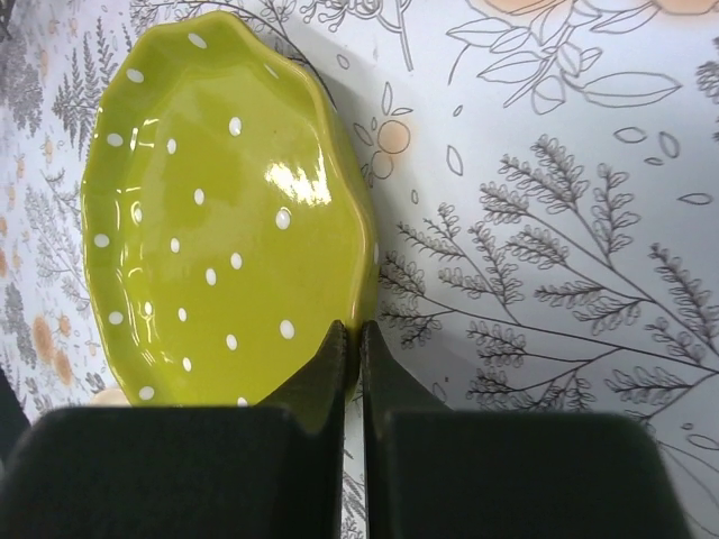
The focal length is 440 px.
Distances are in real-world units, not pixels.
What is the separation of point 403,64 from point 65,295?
1.028 feet

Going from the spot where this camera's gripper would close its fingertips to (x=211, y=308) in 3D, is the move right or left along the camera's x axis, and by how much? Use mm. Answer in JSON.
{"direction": "left", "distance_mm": 68}

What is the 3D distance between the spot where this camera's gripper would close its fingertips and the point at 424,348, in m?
0.024

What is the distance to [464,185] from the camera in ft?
0.445

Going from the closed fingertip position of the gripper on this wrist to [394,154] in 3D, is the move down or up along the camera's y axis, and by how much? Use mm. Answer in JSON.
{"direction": "up", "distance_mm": 60}

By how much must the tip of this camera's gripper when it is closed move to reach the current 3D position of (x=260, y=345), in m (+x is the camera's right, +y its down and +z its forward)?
(-0.041, 0.011, 0.039)

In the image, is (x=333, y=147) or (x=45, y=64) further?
(x=45, y=64)

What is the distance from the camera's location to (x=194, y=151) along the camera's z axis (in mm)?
200

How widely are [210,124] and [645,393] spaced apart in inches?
7.35

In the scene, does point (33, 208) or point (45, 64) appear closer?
point (45, 64)

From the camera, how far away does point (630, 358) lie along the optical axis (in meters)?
0.114

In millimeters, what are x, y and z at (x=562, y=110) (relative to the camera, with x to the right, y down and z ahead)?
(54, -44, 117)

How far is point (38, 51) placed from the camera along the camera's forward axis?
306 mm

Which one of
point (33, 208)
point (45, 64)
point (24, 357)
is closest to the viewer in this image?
point (45, 64)

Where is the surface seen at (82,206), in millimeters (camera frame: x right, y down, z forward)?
(-151, -37, 238)

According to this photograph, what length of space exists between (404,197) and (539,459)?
12.3 centimetres

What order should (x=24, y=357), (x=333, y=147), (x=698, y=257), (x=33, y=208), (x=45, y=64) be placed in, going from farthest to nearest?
(x=24, y=357) > (x=33, y=208) > (x=45, y=64) > (x=333, y=147) > (x=698, y=257)

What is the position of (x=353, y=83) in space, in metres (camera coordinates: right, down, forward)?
(-0.002, -0.067, 0.155)

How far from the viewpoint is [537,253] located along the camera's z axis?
125mm

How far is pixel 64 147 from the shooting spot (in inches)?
11.84

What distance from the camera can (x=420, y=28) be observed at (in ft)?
0.452

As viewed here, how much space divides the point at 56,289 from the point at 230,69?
0.853 ft

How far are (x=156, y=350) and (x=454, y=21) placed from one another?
0.211 m

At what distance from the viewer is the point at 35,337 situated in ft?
1.250

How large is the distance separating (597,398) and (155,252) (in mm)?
208

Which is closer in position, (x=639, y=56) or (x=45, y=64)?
(x=639, y=56)

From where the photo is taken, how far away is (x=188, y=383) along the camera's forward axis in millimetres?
224
